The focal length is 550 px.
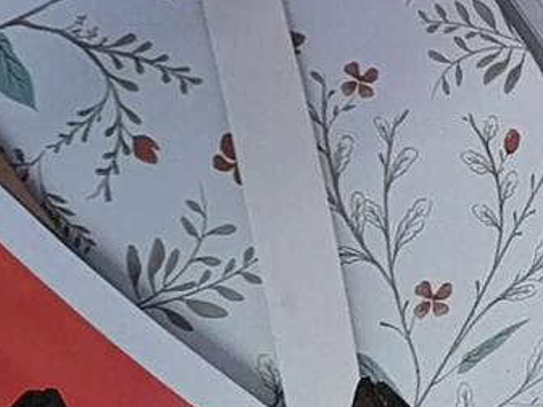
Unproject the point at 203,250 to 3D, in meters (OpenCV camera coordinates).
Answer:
(-0.022, 0.015, 0.178)

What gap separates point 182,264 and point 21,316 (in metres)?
0.062

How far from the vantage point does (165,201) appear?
0.177m

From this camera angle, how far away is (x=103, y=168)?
0.176 metres

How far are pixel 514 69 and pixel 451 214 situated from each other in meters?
0.053

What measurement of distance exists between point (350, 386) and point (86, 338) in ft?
0.299

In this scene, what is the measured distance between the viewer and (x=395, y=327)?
17.9 centimetres

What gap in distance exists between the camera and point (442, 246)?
6.94 inches

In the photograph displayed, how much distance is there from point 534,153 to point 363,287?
73 millimetres

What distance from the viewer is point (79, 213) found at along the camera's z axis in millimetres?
179

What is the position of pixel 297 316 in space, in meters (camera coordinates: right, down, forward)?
(0.009, 0.037, 0.179)

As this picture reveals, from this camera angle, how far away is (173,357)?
0.177m

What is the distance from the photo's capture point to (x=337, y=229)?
0.579 ft

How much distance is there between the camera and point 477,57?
17.0 cm

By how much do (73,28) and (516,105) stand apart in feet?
0.503

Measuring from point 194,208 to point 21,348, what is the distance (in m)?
0.082

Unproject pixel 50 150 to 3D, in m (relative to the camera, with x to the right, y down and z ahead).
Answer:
(-0.075, -0.017, 0.176)

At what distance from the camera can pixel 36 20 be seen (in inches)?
6.79
